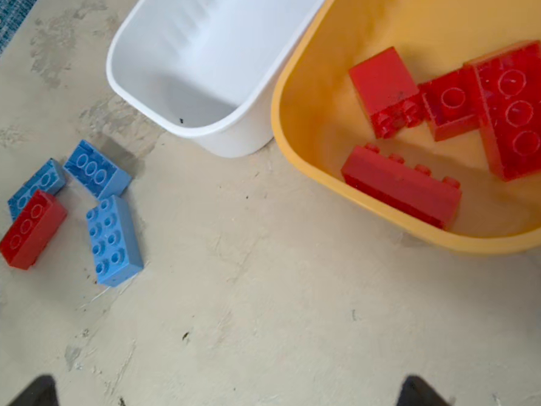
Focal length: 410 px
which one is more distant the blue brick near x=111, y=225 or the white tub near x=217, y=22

white tub

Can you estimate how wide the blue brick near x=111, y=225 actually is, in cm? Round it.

4

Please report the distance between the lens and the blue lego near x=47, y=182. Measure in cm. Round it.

41

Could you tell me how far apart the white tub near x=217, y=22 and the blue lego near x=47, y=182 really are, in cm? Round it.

23

